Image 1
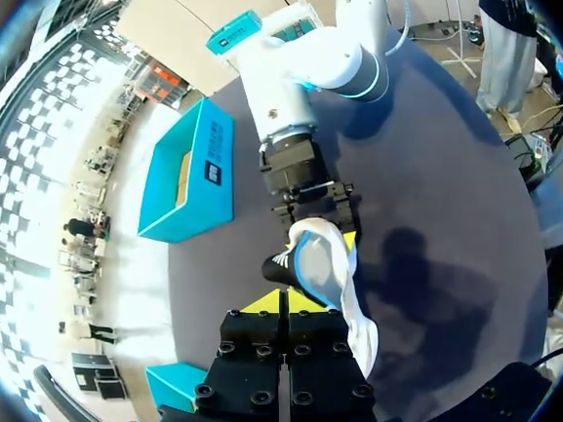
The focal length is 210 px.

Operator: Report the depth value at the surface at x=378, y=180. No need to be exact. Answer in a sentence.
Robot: That's 0.3 m.
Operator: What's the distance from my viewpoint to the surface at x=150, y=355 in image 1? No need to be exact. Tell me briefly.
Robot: Somewhere near 2.0 m.
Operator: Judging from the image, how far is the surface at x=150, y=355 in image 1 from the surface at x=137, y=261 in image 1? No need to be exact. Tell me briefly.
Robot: Roughly 1.5 m in a straight line.
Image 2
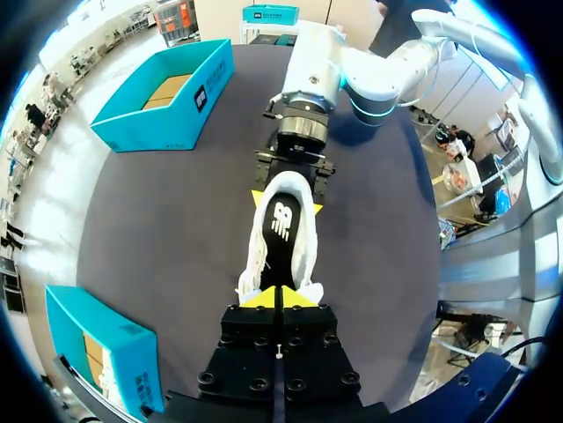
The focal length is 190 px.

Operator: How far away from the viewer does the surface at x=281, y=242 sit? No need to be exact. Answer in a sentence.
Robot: That's 0.3 m.
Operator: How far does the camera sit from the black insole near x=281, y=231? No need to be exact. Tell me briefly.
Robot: About 0.3 m from the camera.
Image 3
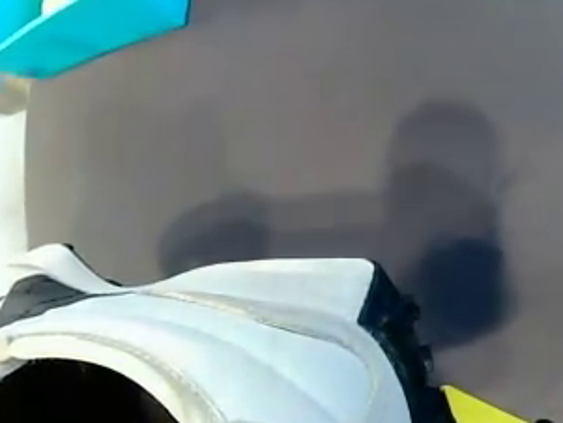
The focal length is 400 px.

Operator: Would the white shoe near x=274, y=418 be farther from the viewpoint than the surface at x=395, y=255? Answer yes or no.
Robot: No.
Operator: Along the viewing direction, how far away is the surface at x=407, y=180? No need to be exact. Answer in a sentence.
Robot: I'd say 0.4 m.
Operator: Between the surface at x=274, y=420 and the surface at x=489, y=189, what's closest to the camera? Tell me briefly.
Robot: The surface at x=274, y=420, I think.
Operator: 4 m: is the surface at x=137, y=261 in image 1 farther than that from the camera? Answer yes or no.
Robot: No.
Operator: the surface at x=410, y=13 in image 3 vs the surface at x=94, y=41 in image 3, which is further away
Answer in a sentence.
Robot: The surface at x=94, y=41 in image 3 is the more distant one.
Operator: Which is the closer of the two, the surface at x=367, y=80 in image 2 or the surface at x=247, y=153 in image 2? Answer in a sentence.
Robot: The nearer one is the surface at x=367, y=80 in image 2.
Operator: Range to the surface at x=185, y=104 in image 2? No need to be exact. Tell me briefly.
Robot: Approximately 0.3 m.
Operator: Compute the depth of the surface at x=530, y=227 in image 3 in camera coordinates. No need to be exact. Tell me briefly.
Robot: About 0.3 m from the camera.
